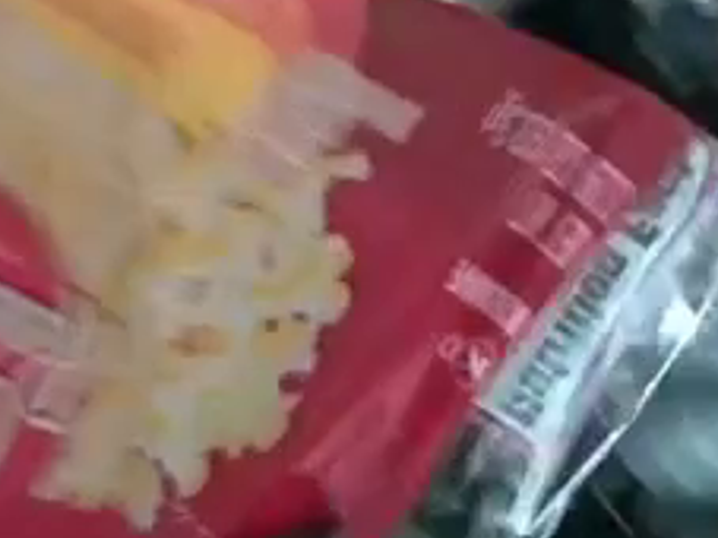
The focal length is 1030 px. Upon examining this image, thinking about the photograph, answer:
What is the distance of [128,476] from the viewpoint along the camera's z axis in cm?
12.9

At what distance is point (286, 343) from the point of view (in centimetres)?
12.9

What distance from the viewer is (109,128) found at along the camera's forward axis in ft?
0.49

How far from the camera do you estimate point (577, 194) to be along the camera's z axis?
125 mm

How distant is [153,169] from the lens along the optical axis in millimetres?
144

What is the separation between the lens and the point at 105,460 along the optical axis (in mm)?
131

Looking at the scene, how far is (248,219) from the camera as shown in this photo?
0.14m
